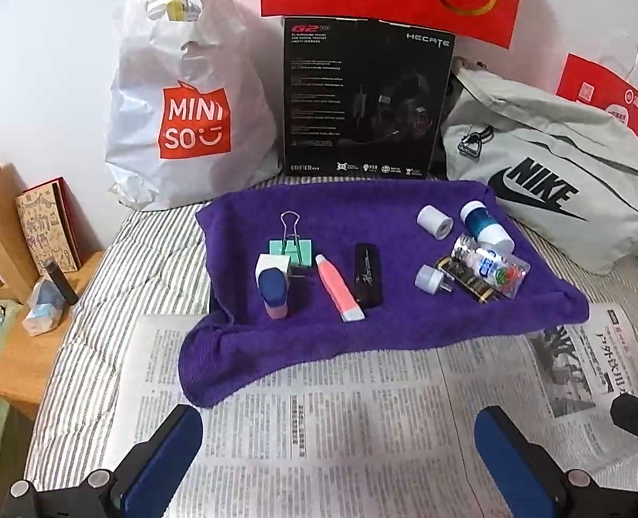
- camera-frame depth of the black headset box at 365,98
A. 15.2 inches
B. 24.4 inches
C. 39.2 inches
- A. 15.2 inches
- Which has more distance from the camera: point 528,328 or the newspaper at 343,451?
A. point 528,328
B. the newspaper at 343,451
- A. point 528,328
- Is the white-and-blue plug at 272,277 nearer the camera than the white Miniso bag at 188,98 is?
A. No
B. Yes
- B. Yes
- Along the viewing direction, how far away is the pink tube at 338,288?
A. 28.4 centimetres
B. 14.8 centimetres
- A. 28.4 centimetres
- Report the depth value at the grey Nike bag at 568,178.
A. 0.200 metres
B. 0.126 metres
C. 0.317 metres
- C. 0.317 metres
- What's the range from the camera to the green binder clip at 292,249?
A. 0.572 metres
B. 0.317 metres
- B. 0.317 metres
